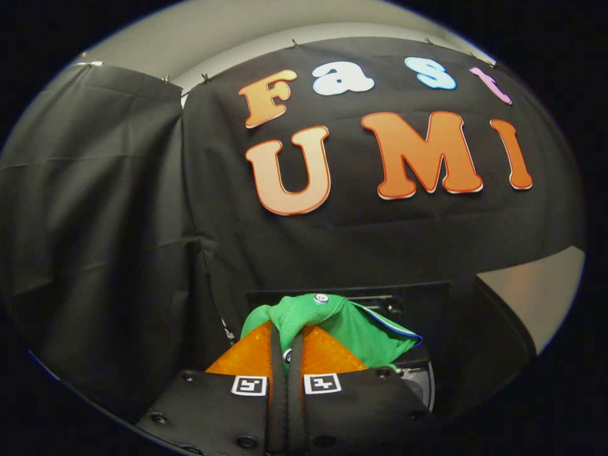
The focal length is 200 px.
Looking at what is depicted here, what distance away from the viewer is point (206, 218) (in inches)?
34.07

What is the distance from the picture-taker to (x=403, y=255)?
0.627 metres

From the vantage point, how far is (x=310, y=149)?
0.674 meters

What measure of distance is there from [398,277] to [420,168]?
42.6cm

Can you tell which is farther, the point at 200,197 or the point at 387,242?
the point at 200,197

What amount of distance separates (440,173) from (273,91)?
0.756 metres

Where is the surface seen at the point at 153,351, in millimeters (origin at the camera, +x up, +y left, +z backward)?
(-583, 594, -490)

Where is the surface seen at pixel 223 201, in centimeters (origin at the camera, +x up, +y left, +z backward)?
(14.2, 36.4, -87.0)

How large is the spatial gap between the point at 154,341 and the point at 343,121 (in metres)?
1.215

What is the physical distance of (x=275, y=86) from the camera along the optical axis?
0.677 m

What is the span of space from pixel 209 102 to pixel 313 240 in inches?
39.00

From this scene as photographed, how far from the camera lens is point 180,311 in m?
0.681

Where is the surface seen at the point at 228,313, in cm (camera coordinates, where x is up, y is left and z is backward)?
(-46.6, 34.6, -83.4)

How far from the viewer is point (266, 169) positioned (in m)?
0.745

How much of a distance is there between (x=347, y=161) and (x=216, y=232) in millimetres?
653

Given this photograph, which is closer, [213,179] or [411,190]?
[411,190]

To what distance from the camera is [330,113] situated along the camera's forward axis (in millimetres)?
629

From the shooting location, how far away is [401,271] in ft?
2.077

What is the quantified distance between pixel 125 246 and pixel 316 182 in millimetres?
762

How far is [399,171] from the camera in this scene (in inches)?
23.28
